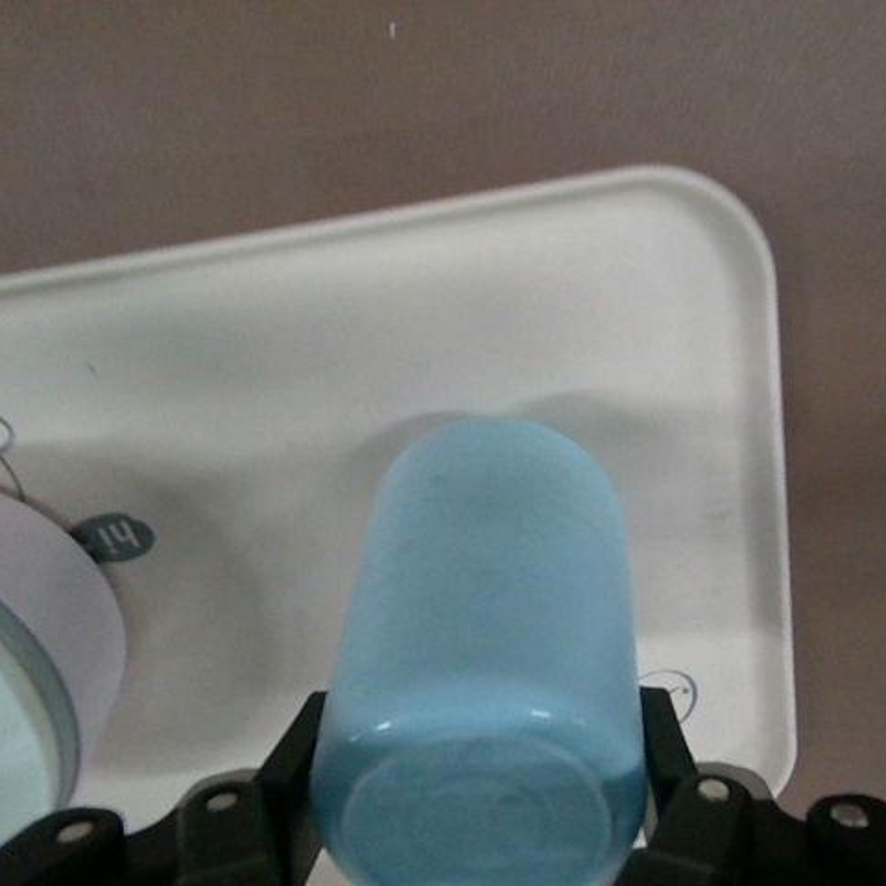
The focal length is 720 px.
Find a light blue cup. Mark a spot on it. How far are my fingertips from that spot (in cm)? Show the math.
Where the fingertips would meet: at (490, 721), depth: about 16.4 cm
Light blue cup: at (478, 761), depth: about 11.2 cm
Ahead = object depth - fingertip depth = 11.2 - 16.4 = -5.2 cm
Right of the fingertips: about 0.1 cm
Down from the fingertips: about -1.3 cm
Distance = sqrt(ahead^2 + right^2 + down^2) = sqrt((-5.2)^2 + 0.1^2 + (-1.3)^2) = 5.4 cm
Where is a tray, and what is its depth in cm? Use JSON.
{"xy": [203, 405], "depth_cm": 20.0}
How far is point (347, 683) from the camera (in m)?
0.12
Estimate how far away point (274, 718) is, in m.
0.23
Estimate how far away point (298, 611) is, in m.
0.22
